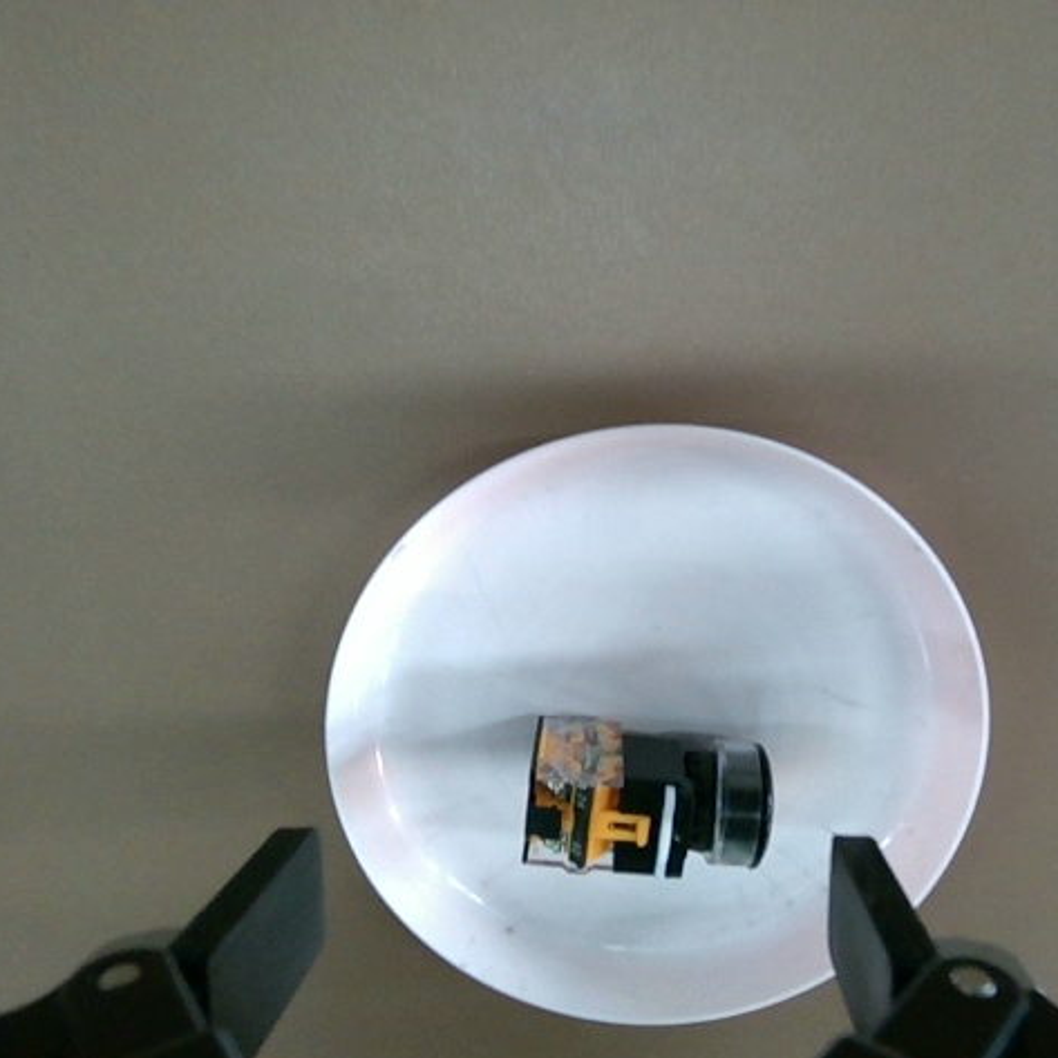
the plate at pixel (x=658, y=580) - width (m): 0.184
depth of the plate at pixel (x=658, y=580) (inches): 9.7
